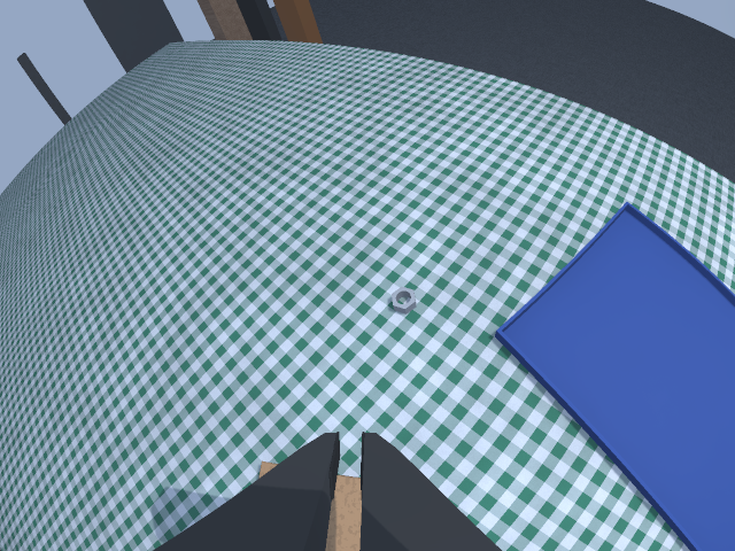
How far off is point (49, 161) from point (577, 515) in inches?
50.78

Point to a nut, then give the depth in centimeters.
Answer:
(401, 294), 26.0 centimeters

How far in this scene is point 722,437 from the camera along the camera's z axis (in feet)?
0.469

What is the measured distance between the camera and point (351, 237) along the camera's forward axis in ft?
0.999

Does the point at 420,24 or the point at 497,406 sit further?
the point at 420,24

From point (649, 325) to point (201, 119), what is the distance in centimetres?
63.7

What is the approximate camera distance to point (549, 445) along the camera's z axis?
185 millimetres

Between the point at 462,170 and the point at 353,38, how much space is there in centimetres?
254.6

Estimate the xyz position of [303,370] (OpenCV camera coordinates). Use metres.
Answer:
(-0.045, 0.067, 0.249)

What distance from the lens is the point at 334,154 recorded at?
37.3cm

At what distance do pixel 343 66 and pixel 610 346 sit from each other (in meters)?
0.518

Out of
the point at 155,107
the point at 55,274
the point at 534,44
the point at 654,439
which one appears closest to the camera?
the point at 654,439

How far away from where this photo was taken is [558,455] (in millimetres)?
180

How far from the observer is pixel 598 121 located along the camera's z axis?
0.325 metres

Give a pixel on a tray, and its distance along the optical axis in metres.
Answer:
(643, 369), 0.188 metres

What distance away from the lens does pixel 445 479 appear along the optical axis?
190 mm

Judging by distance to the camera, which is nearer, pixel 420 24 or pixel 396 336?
pixel 396 336

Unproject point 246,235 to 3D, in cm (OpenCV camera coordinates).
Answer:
(-11.7, -3.8, 33.5)

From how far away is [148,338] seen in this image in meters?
0.295
